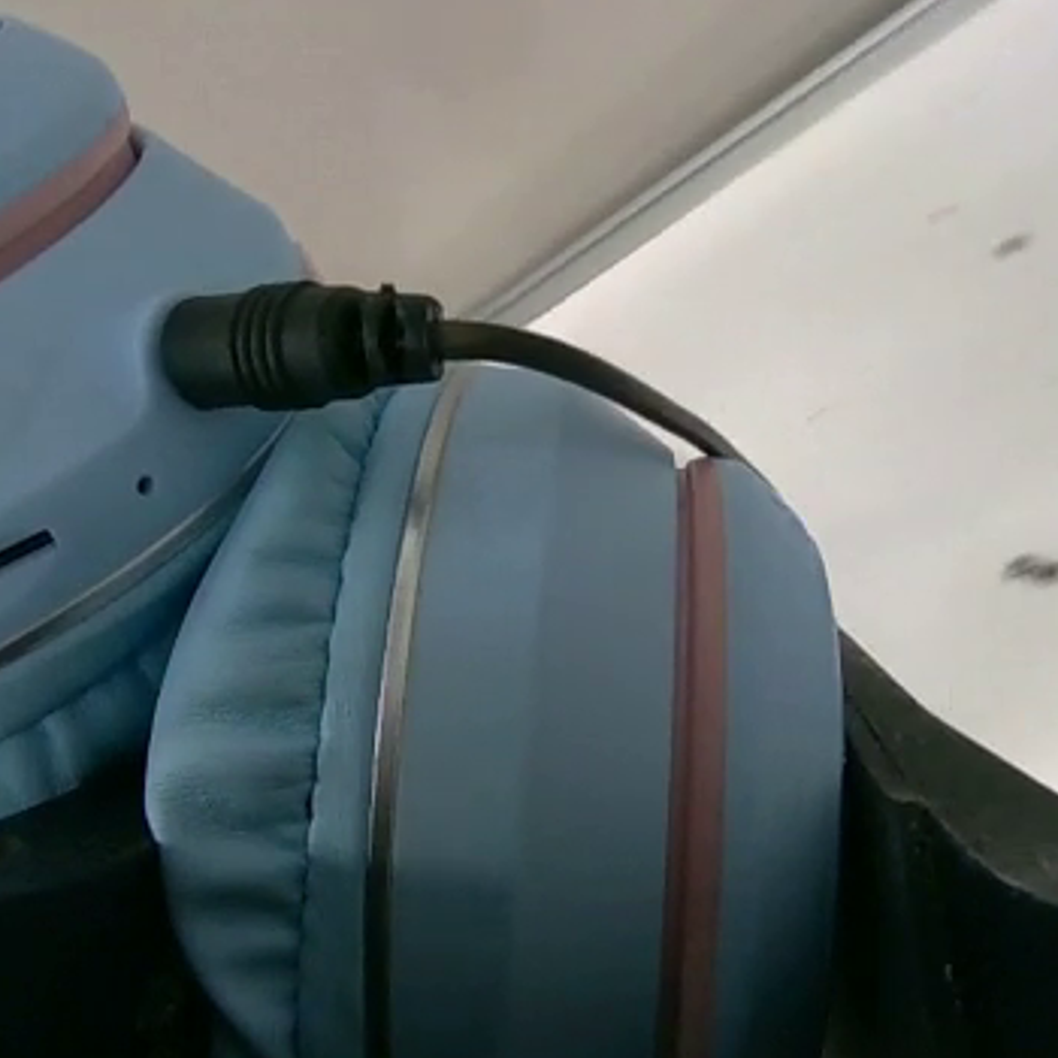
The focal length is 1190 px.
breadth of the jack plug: 10 mm
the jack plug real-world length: 23 mm
